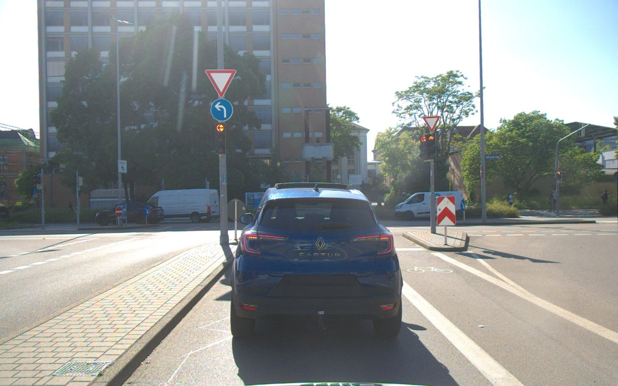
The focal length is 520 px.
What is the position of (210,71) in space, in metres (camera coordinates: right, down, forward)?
(-2.82, -3.06, 14.12)

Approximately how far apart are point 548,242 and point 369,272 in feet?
39.2

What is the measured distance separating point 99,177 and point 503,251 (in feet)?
158

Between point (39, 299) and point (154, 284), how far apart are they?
1616 millimetres

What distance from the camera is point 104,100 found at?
4948 cm

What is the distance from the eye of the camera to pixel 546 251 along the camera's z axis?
43.4ft

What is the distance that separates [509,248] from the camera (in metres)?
14.0

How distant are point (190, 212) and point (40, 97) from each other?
51192mm

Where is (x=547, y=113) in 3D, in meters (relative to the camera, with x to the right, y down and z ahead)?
(21.37, -6.70, 47.62)

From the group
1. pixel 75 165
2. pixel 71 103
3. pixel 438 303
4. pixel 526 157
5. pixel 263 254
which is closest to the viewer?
pixel 263 254

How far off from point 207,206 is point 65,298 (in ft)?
107

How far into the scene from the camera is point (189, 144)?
53.4 m

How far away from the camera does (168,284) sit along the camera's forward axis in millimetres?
7949

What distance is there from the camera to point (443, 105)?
68000 millimetres

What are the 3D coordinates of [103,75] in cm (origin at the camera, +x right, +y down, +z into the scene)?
(-2005, -1034, 4939)

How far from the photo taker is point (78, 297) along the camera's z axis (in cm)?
763

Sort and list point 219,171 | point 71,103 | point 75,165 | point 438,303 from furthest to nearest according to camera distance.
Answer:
point 219,171 > point 71,103 > point 75,165 > point 438,303

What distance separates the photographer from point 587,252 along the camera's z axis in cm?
1283

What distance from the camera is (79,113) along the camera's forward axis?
49.9 m

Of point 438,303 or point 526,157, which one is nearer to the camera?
point 438,303

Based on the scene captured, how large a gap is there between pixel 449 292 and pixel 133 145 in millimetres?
45063

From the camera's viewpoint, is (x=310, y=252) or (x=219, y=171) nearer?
(x=310, y=252)

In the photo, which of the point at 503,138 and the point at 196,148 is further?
the point at 196,148
